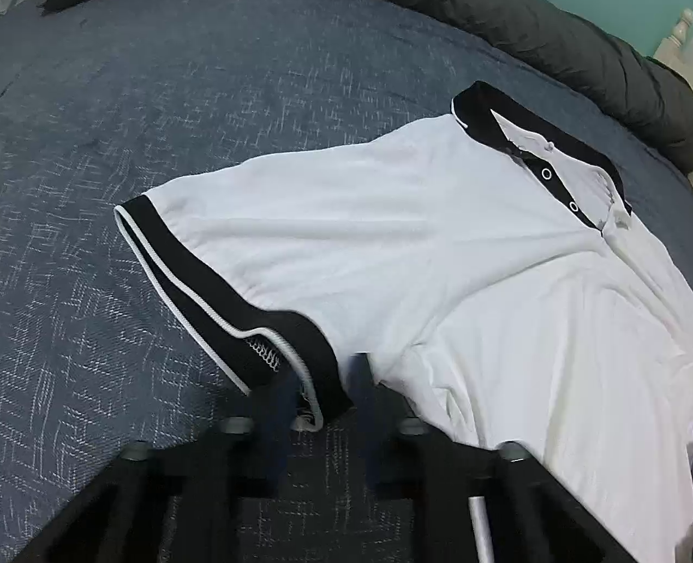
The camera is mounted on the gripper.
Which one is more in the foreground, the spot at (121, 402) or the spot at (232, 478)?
the spot at (232, 478)

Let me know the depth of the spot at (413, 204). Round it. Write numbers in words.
nineteen centimetres

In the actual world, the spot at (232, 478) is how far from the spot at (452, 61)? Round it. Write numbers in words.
fifty-one centimetres

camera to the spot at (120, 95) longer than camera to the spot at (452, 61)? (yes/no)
no

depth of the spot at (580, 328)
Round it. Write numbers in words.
nineteen centimetres

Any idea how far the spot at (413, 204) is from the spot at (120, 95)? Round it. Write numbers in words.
twenty-five centimetres

